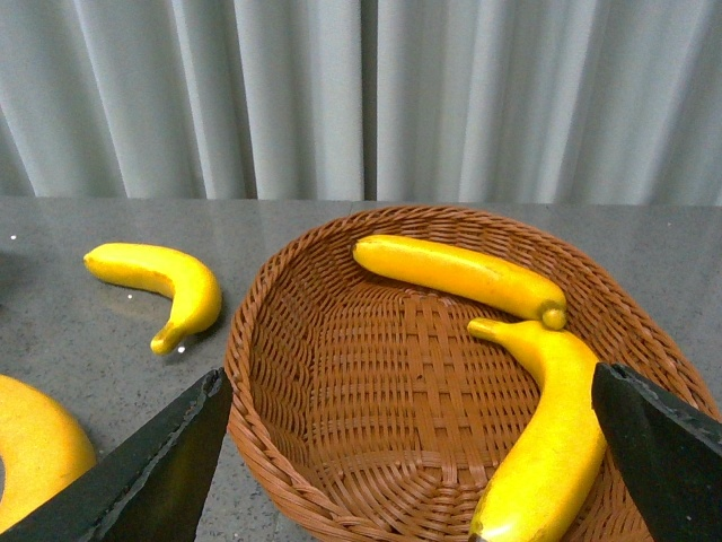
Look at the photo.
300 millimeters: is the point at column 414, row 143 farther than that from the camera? Yes.
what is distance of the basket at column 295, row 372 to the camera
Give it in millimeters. 300
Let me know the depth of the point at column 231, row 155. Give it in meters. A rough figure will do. 0.64
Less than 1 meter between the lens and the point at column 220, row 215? Yes.
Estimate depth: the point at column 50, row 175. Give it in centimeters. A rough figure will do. 65
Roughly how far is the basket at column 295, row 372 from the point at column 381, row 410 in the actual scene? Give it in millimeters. 63
